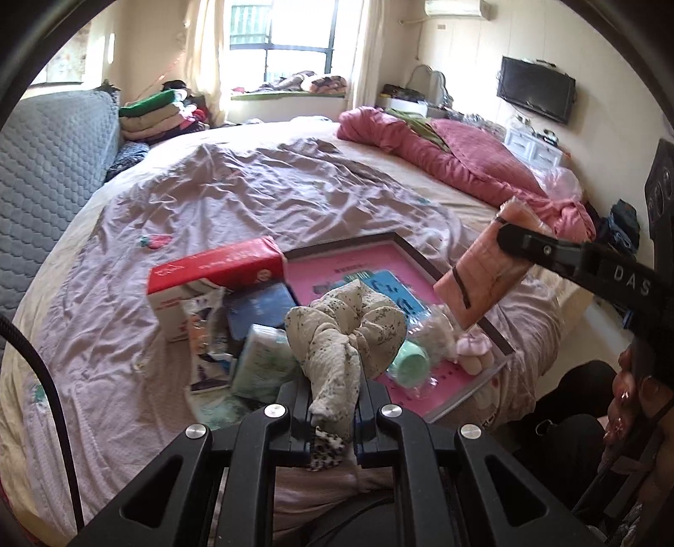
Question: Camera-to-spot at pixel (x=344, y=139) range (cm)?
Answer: 115.4

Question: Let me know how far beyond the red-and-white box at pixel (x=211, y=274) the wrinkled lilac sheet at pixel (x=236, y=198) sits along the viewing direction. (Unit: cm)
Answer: 29.1

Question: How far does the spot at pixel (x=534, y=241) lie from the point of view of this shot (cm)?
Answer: 11.6

